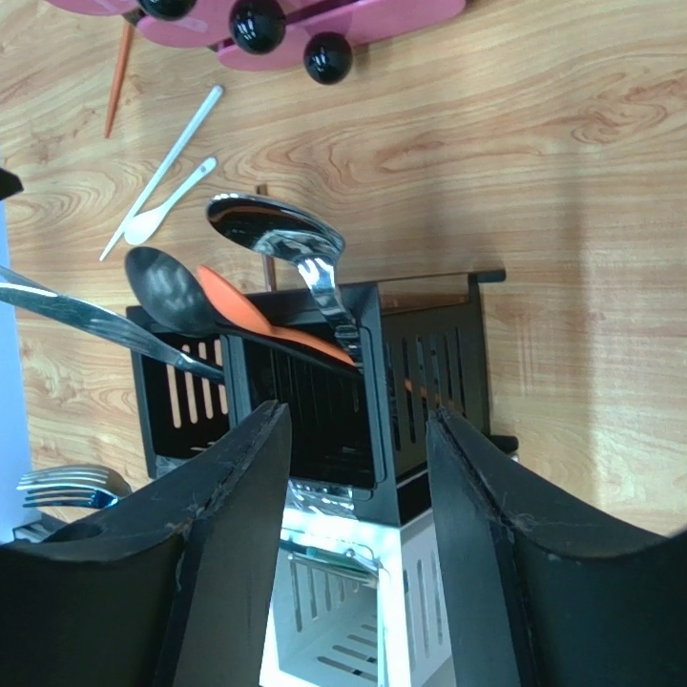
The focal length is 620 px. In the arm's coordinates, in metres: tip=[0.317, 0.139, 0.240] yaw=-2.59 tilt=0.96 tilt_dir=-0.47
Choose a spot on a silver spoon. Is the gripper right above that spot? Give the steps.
Silver spoon: at (260, 222)
Spot straight below the gripper: (613, 337)
Gap right in the image ≈ -0.062 m
Gap up in the image ≈ 0.051 m
Image right, in the arm's axes = (cos(yaw), sin(yaw)) = (cos(-2.59), sin(-2.59)) = (-0.852, -0.524)
Image up, in the arm's axes = (-sin(yaw), cos(yaw)) = (0.524, -0.852)
Move = gap right · image right + gap up · image up = -0.062 · (-0.852, -0.524) + 0.051 · (0.524, -0.852) = (0.080, -0.011) m
New position = tip + move = (0.317, 0.139) + (0.080, -0.011) = (0.397, 0.128) m
Length of the move = √(0.080² + (-0.011)²) = 0.081 m
Lined up (within 0.02 m)? 0.081 ≥ 0.02, so no
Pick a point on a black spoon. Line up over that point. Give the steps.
Black spoon: at (167, 289)
Spot straight below the gripper: (613, 337)
Gap right in the image ≈ -0.161 m
Gap up in the image ≈ 0.027 m
Image right, in the arm's axes = (cos(yaw), sin(yaw)) = (cos(-2.59), sin(-2.59)) = (-0.852, -0.524)
Image up, in the arm's axes = (-sin(yaw), cos(yaw)) = (0.524, -0.852)
Move = gap right · image right + gap up · image up = -0.161 · (-0.852, -0.524) + 0.027 · (0.524, -0.852) = (0.151, 0.061) m
New position = tip + move = (0.317, 0.139) + (0.151, 0.061) = (0.468, 0.200) m
Length of the move = √(0.151² + 0.061²) = 0.163 m
Lined up before the move (within 0.02 m)? 0.163 ≥ 0.02, so no
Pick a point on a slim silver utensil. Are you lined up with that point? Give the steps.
Slim silver utensil: at (56, 306)
Spot straight below the gripper: (613, 337)
Gap right in the image ≈ -0.248 m
Gap up in the image ≈ 0.017 m
Image right, in the arm's axes = (cos(yaw), sin(yaw)) = (cos(-2.59), sin(-2.59)) = (-0.852, -0.524)
Image up, in the arm's axes = (-sin(yaw), cos(yaw)) = (0.524, -0.852)
Move = gap right · image right + gap up · image up = -0.248 · (-0.852, -0.524) + 0.017 · (0.524, -0.852) = (0.220, 0.115) m
New position = tip + move = (0.317, 0.139) + (0.220, 0.115) = (0.537, 0.254) m
Length of the move = √(0.220² + 0.115²) = 0.248 m
Lined up (within 0.02 m)? 0.248 ≥ 0.02, so no
